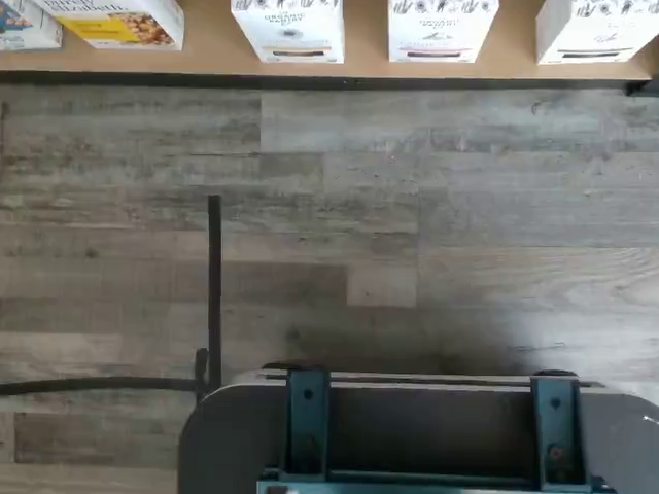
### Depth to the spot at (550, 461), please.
58.4 centimeters

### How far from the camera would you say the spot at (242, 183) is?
97.1 centimeters

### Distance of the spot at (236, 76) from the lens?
91.2 centimeters

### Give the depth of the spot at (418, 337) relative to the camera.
94.3 centimeters

